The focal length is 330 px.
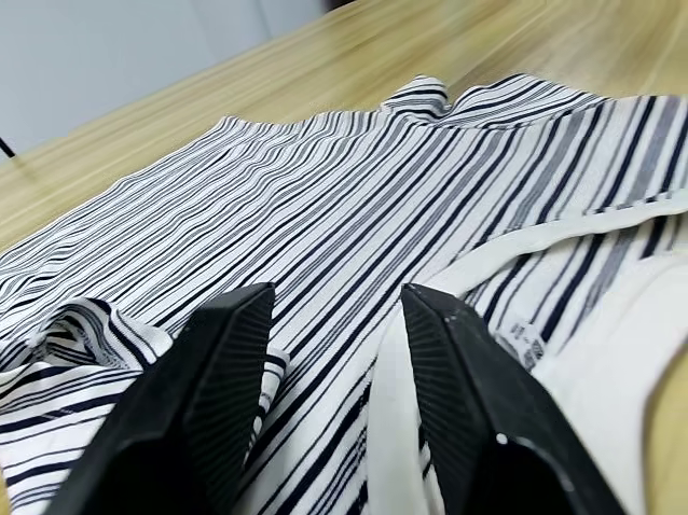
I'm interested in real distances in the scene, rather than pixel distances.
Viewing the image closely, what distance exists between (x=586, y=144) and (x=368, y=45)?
0.47 m

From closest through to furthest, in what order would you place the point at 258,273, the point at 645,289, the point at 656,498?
the point at 656,498 → the point at 645,289 → the point at 258,273

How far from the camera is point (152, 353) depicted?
135mm

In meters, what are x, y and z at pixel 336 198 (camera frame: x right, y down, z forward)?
(-0.005, -0.038, 0.217)

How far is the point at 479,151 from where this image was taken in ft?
0.69

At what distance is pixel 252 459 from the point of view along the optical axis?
0.342 feet

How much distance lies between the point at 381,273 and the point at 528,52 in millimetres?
321

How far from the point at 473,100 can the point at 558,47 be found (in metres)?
0.14

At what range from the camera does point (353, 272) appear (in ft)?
0.53

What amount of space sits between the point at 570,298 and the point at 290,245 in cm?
13.7

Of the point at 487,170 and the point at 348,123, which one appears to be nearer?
the point at 487,170

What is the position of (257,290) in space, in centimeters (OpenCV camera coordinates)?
(-2.4, 0.9, 9.1)

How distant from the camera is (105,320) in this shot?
14.8 cm

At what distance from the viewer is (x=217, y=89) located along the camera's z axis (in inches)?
23.01

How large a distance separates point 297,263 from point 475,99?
203mm

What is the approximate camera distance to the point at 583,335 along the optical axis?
105 millimetres

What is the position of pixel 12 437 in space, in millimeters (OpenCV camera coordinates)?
(-125, 68, 117)

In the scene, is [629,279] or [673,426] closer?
[673,426]

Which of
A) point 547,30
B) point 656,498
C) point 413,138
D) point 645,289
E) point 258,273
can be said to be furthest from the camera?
point 547,30

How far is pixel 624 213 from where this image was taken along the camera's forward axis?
136mm

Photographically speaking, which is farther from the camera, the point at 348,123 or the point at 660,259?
the point at 348,123

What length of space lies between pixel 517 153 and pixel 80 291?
0.28 m

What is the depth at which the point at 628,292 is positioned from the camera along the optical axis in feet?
0.36
